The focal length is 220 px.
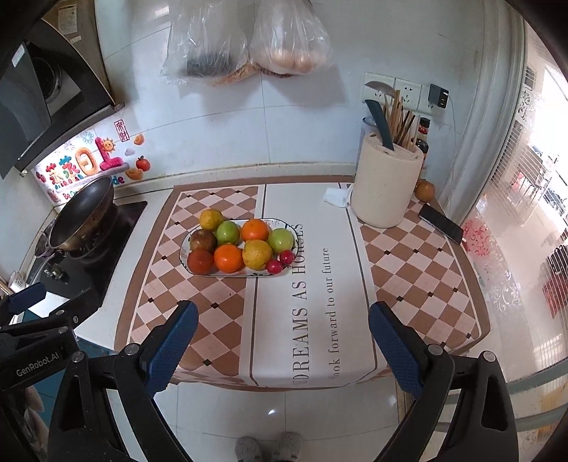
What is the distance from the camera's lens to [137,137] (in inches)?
21.07

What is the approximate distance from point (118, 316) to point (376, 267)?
0.622 meters

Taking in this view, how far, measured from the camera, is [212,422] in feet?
2.623

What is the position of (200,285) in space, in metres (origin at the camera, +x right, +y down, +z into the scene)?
(-0.181, 0.096, 0.452)

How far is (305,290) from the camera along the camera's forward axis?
1.427ft

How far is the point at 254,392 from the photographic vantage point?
0.912m

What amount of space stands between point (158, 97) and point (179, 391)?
1323 mm

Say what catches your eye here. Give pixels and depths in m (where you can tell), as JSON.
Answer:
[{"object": "lone round fruit", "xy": [425, 191], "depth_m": 0.553}, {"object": "cream utensil holder", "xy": [387, 185], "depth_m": 0.431}, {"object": "tissue", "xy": [336, 197], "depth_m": 0.592}, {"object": "white patterned plate", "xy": [185, 249]}, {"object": "dark red fruit", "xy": [201, 261], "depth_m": 0.408}, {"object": "phone", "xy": [440, 222], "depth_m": 0.516}]

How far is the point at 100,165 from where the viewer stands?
0.585 metres

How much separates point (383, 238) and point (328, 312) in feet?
0.790

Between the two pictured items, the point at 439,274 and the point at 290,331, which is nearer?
the point at 290,331

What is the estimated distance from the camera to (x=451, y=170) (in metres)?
0.528

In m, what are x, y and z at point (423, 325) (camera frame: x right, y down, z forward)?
(0.290, 0.173, 0.358)

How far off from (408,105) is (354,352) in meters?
0.642

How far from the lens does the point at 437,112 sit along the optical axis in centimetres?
45.6

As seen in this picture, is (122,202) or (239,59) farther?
(122,202)

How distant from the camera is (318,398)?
88.2cm

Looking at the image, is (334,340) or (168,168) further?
(168,168)
